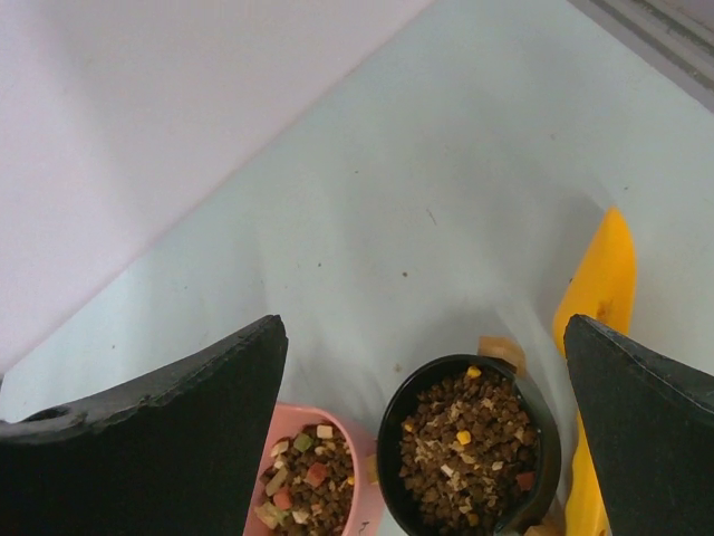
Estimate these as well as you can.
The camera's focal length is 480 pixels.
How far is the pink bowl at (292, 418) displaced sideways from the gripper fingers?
Probably 11.5 cm left.
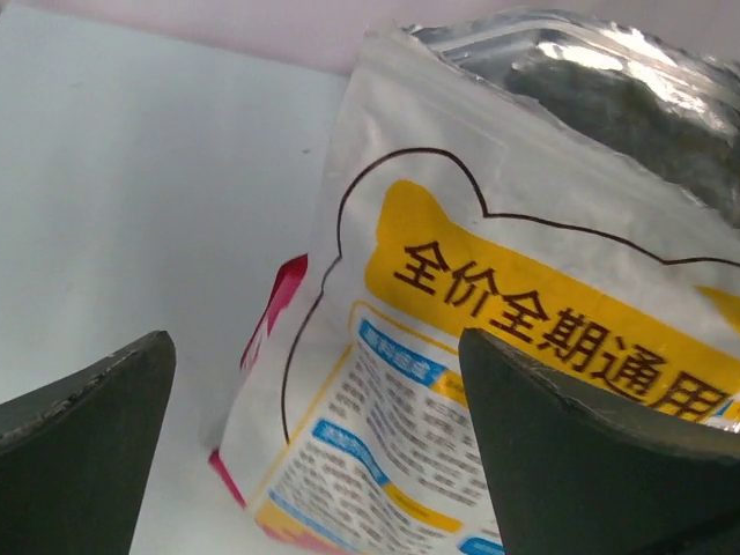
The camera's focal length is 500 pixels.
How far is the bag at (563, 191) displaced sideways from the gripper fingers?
Probably 6.5 cm right.
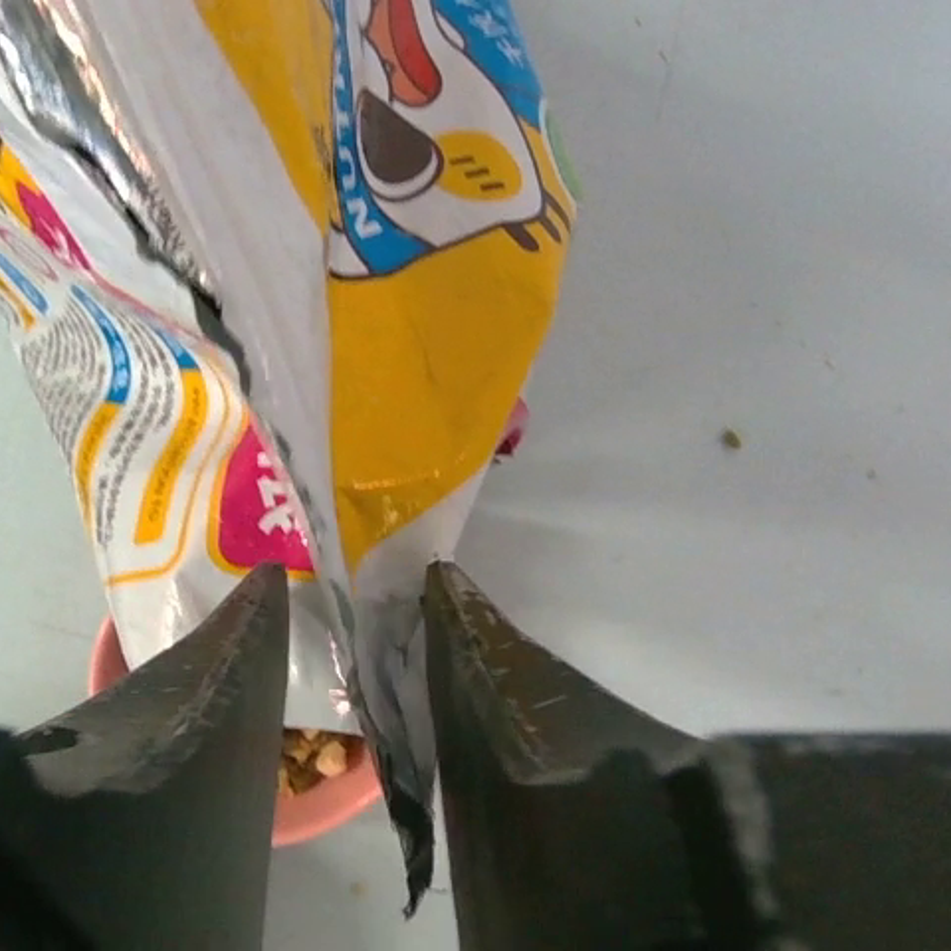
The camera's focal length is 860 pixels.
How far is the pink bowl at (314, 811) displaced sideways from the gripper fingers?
Probably 1.8 cm left.
